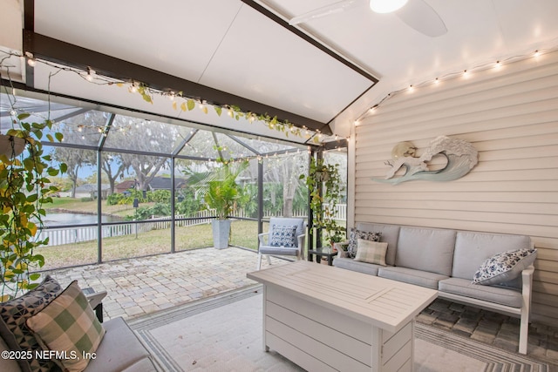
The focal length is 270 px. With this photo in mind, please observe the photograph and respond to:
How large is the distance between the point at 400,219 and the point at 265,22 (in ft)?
10.3

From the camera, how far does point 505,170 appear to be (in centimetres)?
307

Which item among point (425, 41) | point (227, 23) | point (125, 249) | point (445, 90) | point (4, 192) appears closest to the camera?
point (4, 192)

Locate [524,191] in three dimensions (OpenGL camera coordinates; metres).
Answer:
(2.68, -0.06, -2.95)

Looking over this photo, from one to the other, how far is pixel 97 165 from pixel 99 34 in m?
3.64

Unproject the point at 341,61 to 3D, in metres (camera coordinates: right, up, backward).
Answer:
(0.73, 1.46, -3.15)

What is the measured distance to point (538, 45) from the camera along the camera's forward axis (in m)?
2.83

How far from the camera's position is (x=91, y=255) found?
5.17 meters

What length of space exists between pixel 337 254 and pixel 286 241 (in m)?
0.97

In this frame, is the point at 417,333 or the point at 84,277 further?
the point at 84,277

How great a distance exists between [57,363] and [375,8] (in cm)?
266

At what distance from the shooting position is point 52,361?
1389mm

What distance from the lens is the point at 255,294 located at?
3629 millimetres

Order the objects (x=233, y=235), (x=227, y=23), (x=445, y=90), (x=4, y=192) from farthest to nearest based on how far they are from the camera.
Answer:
1. (x=233, y=235)
2. (x=445, y=90)
3. (x=227, y=23)
4. (x=4, y=192)

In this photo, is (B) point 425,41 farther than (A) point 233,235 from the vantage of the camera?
No

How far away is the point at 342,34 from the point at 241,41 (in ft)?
3.37

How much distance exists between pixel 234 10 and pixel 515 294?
11.7 ft

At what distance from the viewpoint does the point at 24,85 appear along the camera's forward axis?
258cm

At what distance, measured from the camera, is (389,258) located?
3.71 meters

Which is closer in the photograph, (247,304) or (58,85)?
(58,85)

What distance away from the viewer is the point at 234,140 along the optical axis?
20.1ft

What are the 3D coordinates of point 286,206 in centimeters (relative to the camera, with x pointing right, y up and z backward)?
(16, -44, -566)

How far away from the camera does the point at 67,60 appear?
7.17ft
